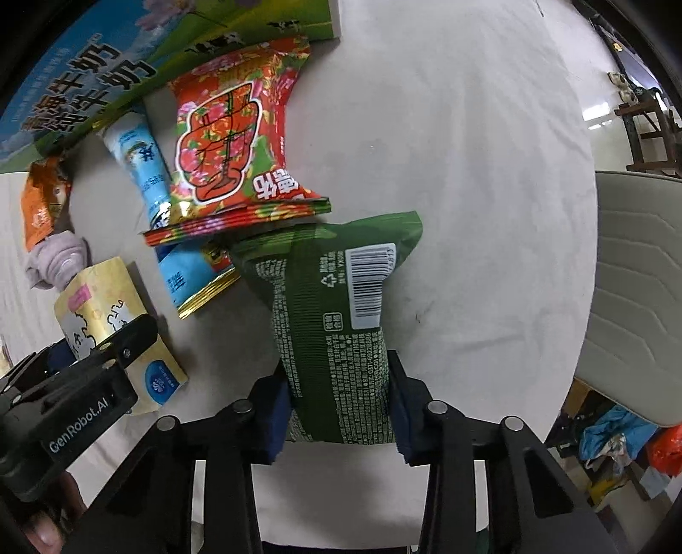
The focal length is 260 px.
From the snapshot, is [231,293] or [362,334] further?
[231,293]

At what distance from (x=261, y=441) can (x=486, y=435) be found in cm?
6.9

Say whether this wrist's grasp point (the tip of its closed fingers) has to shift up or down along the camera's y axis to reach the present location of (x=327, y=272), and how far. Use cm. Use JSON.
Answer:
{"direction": "up", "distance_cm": 4.1}

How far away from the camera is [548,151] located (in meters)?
0.109

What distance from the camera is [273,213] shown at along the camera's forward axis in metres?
0.101

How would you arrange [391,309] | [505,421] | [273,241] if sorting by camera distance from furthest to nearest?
1. [391,309]
2. [273,241]
3. [505,421]

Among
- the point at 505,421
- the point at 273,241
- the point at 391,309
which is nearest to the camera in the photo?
the point at 505,421

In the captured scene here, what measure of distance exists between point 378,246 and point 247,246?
0.054 meters

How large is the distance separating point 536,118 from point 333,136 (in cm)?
13.2

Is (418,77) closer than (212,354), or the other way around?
(418,77)

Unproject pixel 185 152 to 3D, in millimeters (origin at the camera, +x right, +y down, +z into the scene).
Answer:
(-77, -67, 102)

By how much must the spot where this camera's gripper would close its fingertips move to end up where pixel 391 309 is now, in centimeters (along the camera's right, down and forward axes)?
(2.5, -2.5, 0.1)

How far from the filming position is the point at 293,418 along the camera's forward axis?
101 mm

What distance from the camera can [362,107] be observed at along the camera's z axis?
11.6 cm

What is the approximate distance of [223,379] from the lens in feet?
0.485

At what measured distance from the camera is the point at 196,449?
63 mm

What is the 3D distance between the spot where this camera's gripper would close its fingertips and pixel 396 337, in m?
0.030

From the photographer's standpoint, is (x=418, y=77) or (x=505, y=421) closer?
(x=505, y=421)

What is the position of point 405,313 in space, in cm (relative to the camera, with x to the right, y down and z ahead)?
(3.3, 1.3, 13.0)

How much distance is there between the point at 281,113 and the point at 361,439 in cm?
16.1

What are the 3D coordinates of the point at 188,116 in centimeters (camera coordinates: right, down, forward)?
(-8.0, -9.0, 10.1)

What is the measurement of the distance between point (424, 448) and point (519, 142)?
160 millimetres

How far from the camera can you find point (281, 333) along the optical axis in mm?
95

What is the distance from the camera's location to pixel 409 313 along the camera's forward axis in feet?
0.426

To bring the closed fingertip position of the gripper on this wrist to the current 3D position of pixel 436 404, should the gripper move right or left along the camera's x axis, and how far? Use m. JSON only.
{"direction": "right", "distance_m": 0.030}

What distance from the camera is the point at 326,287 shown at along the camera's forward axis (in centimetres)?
9.0

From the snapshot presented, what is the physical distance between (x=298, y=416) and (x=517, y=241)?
0.460 feet
